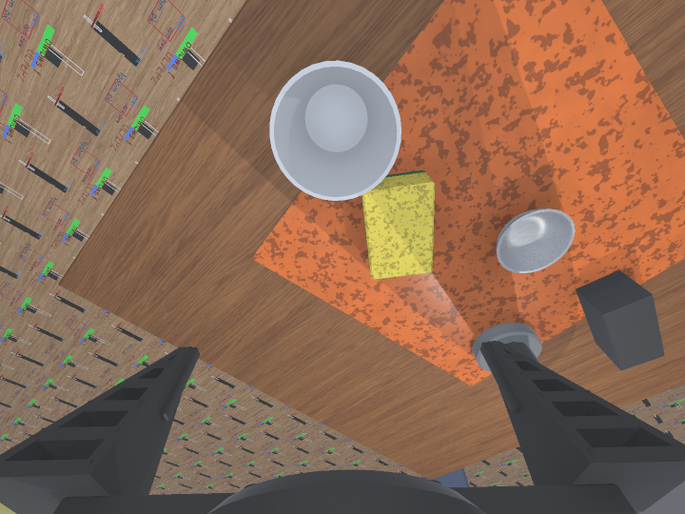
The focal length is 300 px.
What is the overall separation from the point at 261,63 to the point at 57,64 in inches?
50.12

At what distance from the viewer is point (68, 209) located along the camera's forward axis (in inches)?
51.17

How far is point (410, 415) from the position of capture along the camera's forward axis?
1.795 feet

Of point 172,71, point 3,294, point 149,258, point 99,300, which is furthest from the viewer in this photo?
point 3,294

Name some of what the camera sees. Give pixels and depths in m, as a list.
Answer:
- cup (335, 130): 0.276 m
- sponge (400, 225): 0.291 m
- bowl (535, 240): 0.342 m
- block (622, 320): 0.351 m

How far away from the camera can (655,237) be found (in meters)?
0.35

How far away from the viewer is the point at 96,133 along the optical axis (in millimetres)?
1134

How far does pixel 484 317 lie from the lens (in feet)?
1.35

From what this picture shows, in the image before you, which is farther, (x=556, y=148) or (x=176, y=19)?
(x=176, y=19)

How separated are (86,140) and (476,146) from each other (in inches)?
56.82

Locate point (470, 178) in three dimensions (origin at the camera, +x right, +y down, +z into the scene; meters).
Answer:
(0.131, -0.080, 0.306)

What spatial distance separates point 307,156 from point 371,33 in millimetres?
109

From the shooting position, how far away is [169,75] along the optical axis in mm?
1035

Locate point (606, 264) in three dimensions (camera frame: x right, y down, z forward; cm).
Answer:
(32.3, 0.9, 36.6)

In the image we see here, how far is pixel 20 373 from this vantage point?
1899mm

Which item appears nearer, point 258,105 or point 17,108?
point 258,105

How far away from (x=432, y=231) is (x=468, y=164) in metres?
0.08

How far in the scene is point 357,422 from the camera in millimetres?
557
